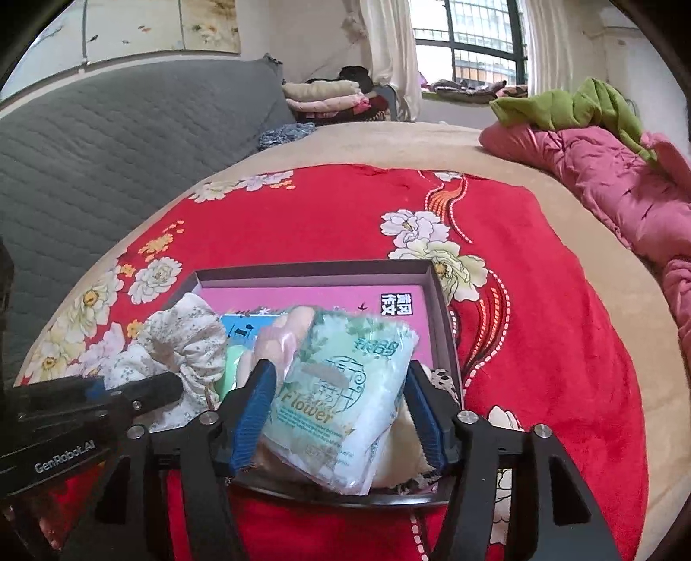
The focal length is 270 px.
> distance the spot at (228,408) and the spot at (386,140)
In cm, please. Return JSON.
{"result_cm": 109.1}
> The spot at (498,298) is how far from the camera (cm)? Return JSON.
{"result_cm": 24.8}
> From where this photo was taken, how far away is the spot at (200,115) (cm)? Return JSON.
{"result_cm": 75.7}
> So how far away from us is the spot at (386,140) in this picture (cm)? Return JSON.
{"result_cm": 92.1}
> Between the spot at (206,147) and the spot at (210,109), how far is it (cm)? Return JSON.
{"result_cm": 19.8}
